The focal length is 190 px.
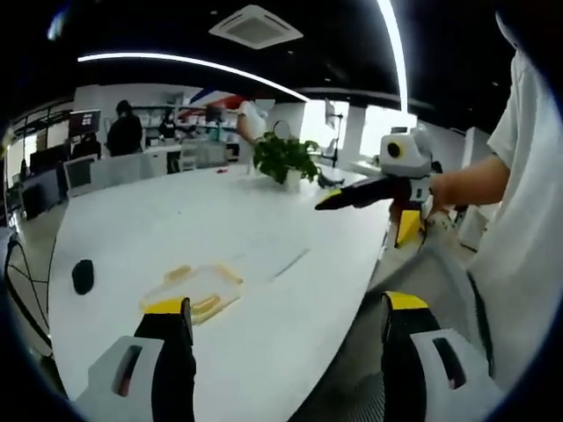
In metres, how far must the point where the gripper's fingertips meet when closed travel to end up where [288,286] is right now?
0.247

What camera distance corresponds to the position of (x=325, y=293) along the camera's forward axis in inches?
13.50

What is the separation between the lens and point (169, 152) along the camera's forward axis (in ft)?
7.964

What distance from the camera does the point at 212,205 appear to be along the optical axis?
0.661 meters

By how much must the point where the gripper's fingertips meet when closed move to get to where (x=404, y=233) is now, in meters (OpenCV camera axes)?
(0.123, -0.028, 0.038)

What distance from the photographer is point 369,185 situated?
10.50 inches

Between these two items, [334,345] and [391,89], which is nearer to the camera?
[334,345]

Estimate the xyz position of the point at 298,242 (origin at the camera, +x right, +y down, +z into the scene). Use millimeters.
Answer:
(35, 85, 514)

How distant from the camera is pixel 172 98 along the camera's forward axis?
360.6 centimetres

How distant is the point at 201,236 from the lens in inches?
18.15

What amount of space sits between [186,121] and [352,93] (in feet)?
15.144

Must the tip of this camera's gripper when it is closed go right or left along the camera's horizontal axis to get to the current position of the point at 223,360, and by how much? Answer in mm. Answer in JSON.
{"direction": "left", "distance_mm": 84}

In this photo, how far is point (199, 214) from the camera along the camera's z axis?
57.3 centimetres

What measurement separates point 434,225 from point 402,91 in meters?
2.855

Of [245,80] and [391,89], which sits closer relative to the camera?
[391,89]

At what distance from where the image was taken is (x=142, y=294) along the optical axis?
0.244 meters

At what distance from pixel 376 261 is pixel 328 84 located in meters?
5.349

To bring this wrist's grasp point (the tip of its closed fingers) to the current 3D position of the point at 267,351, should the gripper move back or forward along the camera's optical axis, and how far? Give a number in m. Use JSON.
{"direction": "forward", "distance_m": 0.090}

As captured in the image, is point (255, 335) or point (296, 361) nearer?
point (296, 361)

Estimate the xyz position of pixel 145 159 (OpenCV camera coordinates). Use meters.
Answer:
(-0.893, -0.331, 0.905)

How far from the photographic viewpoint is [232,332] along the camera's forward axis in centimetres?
23.4

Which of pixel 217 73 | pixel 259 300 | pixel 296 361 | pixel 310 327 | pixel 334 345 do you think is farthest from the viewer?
pixel 217 73

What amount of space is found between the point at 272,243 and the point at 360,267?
23.9 centimetres

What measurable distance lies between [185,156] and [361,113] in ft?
15.466

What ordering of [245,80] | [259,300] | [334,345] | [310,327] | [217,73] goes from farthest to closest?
[245,80]
[217,73]
[259,300]
[310,327]
[334,345]

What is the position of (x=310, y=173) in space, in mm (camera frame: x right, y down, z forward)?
(119, -189, 910)

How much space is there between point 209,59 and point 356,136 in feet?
14.097
